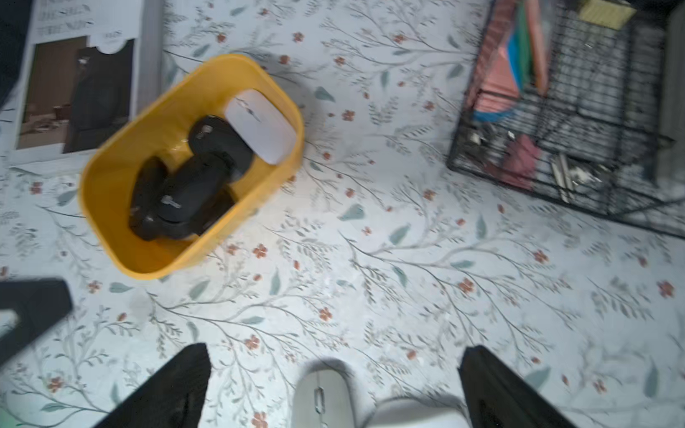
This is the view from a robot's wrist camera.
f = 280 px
Is it more than 500 mm from the camera to the spot at pixel [465, 413]?
1: No 2: Yes
-> 1
Could you tell me how far apart the book at pixel [83, 66] and the spot at pixel [452, 316] really are?
1: 373 mm 2: 562 mm
-> 2
depth from camera for the flowered tabletop at pixel [382, 257]
1: 341 mm 2: 497 mm 3: 234 mm
-> 1
How much distance separates the camera from the flat white mouse at pixel [262, 125]?
1: 175 mm 2: 356 mm
-> 2
What's the distance from my viewpoint to the book at pixel [83, 66]?
1: 789 mm 2: 367 mm 3: 1695 mm 4: 171 mm
-> 2
Find the depth of the grey mouse at pixel [321, 408].
1: 192 mm 2: 295 mm
-> 2
